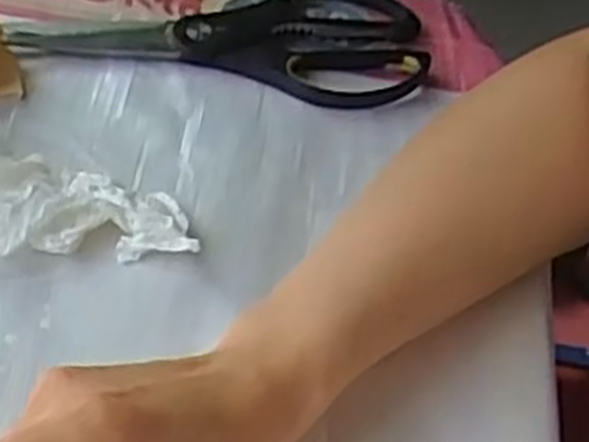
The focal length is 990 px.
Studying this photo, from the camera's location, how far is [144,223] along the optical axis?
438 millimetres

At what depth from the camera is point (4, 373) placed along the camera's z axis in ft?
1.295

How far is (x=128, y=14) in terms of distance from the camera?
556 mm

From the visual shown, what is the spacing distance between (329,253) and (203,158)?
107 millimetres

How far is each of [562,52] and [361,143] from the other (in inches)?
4.01

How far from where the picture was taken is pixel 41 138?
47.7 cm

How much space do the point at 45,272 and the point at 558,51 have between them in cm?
25.9

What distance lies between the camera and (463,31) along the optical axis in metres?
0.595

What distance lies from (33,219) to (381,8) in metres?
0.258

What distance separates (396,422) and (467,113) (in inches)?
5.64

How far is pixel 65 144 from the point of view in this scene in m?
0.480

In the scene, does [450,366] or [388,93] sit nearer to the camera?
[450,366]

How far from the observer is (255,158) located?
0.494 metres

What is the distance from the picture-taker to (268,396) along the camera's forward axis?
0.356 m

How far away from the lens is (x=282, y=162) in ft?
1.630

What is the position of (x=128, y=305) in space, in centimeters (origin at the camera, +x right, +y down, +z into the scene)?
(-7.3, 3.7, 43.3)

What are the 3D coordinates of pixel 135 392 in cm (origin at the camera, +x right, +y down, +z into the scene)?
(-5.2, 5.6, 32.1)

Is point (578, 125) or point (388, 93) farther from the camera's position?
point (388, 93)

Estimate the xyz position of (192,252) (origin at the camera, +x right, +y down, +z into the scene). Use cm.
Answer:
(-4.6, 1.4, 43.9)
